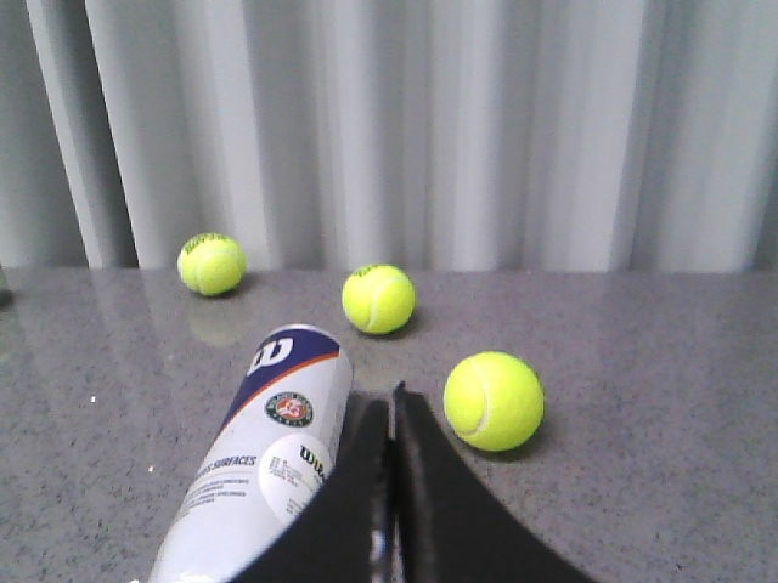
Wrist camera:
In the tool frame, the up-or-down offset from the tool line to the can at pixel (261, 460) is 5.0 in down.
By my estimate, the can at pixel (261, 460) is 12.2 in from the camera.
For the fingers to line up with the can at pixel (261, 460), the hand should shift 2.7 in to the left.
